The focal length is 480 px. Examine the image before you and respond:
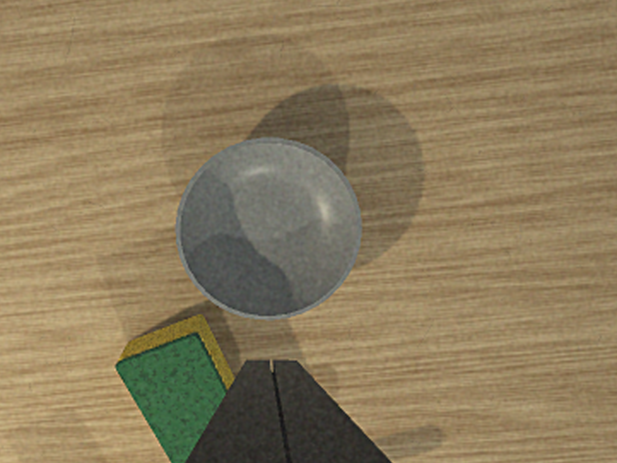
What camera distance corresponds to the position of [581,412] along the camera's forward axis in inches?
15.71

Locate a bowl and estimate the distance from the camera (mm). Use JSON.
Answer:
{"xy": [269, 228], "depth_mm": 333}

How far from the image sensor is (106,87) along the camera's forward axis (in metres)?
0.305

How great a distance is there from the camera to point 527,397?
0.391m

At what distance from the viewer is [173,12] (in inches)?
11.82

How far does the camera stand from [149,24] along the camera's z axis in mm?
300

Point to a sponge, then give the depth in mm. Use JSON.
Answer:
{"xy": [176, 383], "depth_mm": 318}

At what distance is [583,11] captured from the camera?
12.87 inches

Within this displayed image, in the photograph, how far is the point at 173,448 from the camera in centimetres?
33.0

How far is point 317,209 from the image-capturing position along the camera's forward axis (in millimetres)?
332

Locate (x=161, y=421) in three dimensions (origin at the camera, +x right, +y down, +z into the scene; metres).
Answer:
(-0.107, 0.138, 0.323)

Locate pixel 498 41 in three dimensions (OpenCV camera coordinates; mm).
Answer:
(109, -108, 325)
